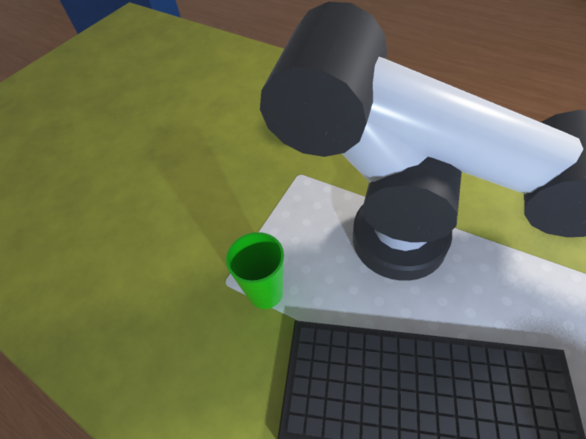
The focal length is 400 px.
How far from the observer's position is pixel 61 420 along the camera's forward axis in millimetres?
1106

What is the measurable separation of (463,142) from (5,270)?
0.625m

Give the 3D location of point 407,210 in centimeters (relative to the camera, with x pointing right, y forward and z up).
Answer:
(11.8, 40.9, 0.9)

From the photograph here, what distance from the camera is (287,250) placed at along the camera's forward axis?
552mm

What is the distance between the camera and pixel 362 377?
434mm

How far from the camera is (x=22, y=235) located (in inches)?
23.81

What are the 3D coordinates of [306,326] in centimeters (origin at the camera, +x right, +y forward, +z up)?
(1.6, 47.2, -12.8)

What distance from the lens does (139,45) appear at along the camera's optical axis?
89.8 centimetres

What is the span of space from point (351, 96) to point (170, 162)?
438 millimetres

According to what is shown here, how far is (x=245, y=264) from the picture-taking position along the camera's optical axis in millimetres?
488

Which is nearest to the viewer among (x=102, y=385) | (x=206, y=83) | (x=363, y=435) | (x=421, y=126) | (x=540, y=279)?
(x=421, y=126)

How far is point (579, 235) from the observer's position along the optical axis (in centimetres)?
44.4

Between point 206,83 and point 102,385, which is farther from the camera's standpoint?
point 206,83

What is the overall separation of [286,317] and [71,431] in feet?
3.147

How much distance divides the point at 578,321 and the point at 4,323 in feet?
2.353

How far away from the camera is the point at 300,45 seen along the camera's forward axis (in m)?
0.333

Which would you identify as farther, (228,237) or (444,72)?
(444,72)
